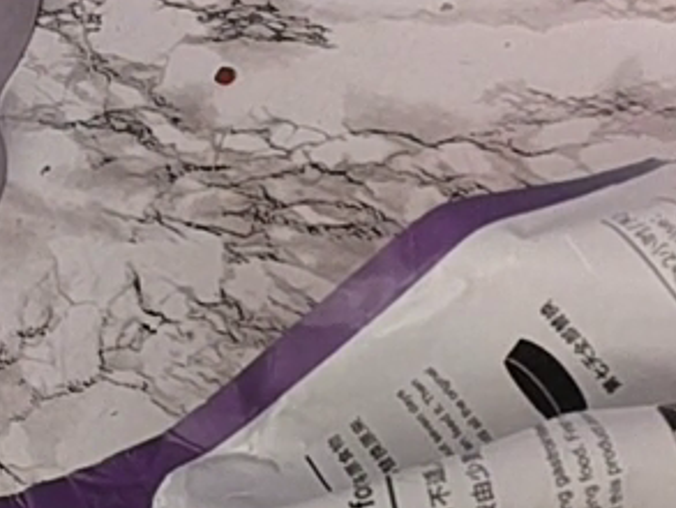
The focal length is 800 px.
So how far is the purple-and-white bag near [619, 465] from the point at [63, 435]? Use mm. 259
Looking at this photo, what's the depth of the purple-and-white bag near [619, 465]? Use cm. 9.4
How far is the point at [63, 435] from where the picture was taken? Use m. 0.303
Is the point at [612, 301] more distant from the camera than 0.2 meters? Nope
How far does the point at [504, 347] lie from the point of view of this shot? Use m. 0.127
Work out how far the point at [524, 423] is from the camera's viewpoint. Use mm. 125
